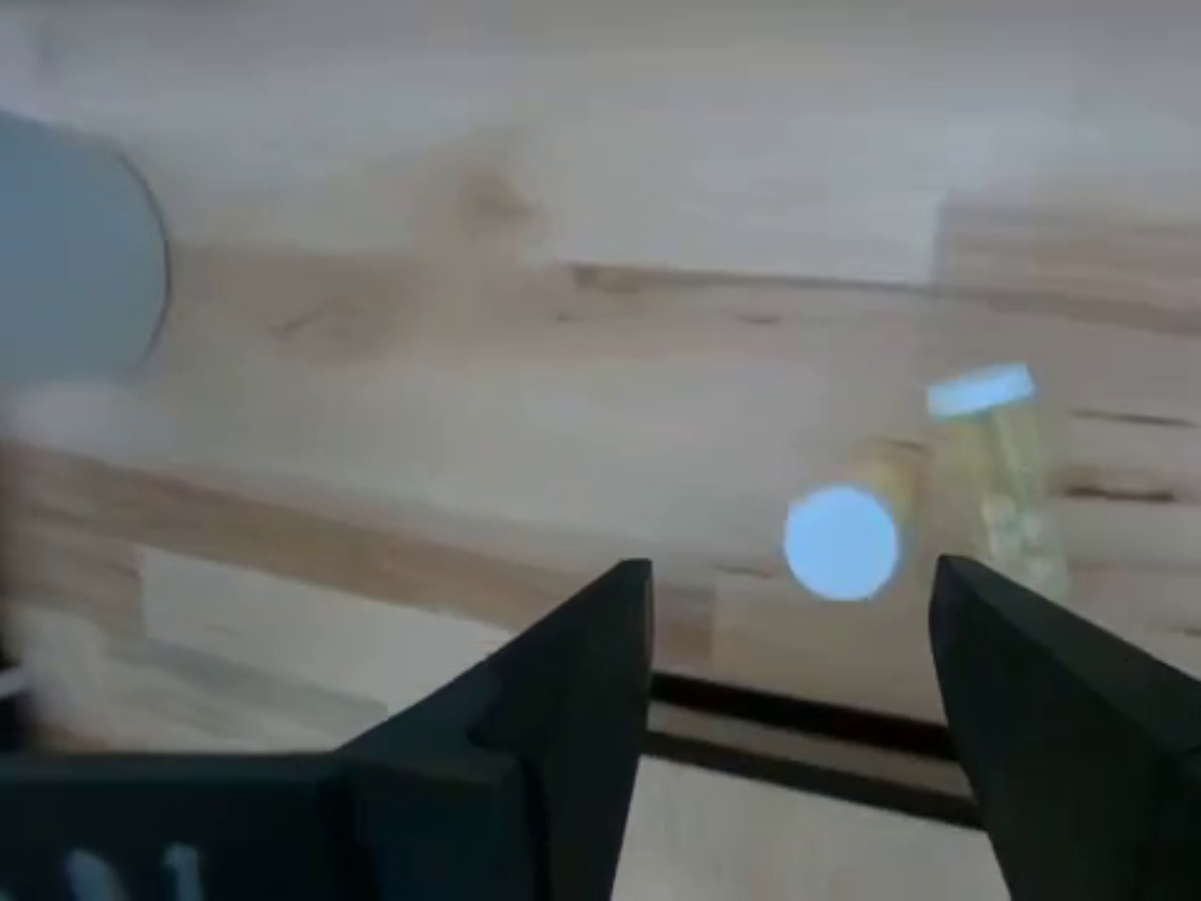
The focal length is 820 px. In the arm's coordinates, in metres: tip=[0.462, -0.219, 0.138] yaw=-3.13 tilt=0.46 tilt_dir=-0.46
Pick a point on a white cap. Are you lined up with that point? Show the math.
White cap: pixel (844, 549)
Spot straight below the gripper: (943, 449)
Gap right in the image ≈ -0.013 m
Gap up in the image ≈ -0.015 m
Image right, in the arm's axes = (cos(yaw), sin(yaw)) = (cos(-3.13), sin(-3.13)) = (-1.000, -0.012)
Image up, in the arm's axes = (-sin(yaw), cos(yaw)) = (0.012, -1.000)
Move = gap right × image right + gap up × image up = -0.013 × (-1.000, -0.012) + (-0.015) × (0.012, -1.000) = (0.013, 0.015) m
Target = tip + move = (0.462, -0.219) + (0.013, 0.015) = (0.475, -0.204) m
Length of the move = √(0.013² + 0.015²) = 0.01985 m
Lined up (within 0.02 m)? 0.01985 < 0.02, so yes
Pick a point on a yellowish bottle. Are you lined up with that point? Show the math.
Yellowish bottle: pixel (999, 526)
Spot straight below the gripper: (943, 449)
Gap right in the image ≈ 0.016 m
Gap up in the image ≈ -0.021 m
Image right, in the arm's axes = (cos(yaw), sin(yaw)) = (cos(-3.13), sin(-3.13)) = (-1.000, -0.012)
Image up, in the arm's axes = (-sin(yaw), cos(yaw)) = (0.012, -1.000)
Move = gap right × image right + gap up × image up = 0.016 × (-1.000, -0.012) + (-0.021) × (0.012, -1.000) = (-0.016, 0.021) m
Target = tip + move = (0.462, -0.219) + (-0.016, 0.021) = (0.446, -0.198) m
Length of the move = √((-0.016)² + 0.021²) = 0.026 m
Lined up (within 0.02 m)? 0.026 ≥ 0.02, so no
